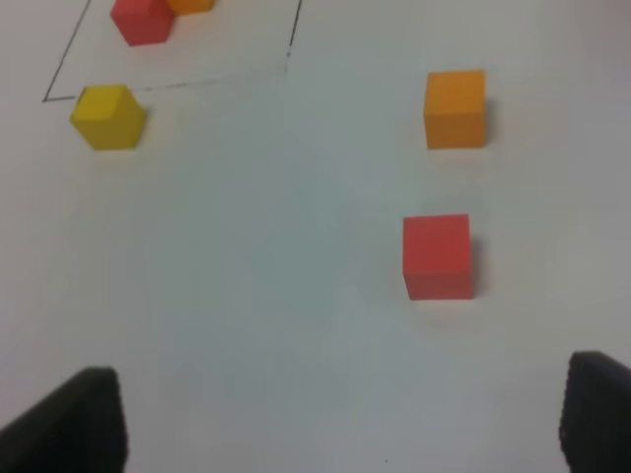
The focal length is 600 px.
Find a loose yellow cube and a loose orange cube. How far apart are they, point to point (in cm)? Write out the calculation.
Loose yellow cube: at (107, 117), depth: about 49.2 cm
Loose orange cube: at (455, 109), depth: about 41.3 cm
Difference across the image: about 26.5 cm
Depth difference = 49.2 - 41.3 = 7.9 cm
Straight-line distance = sqrt(difference across the image^2 + depth difference^2) = sqrt(26.5^2 + 7.9^2) = 27.7 cm
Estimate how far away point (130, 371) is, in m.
0.41
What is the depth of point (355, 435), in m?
0.35
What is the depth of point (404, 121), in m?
0.47
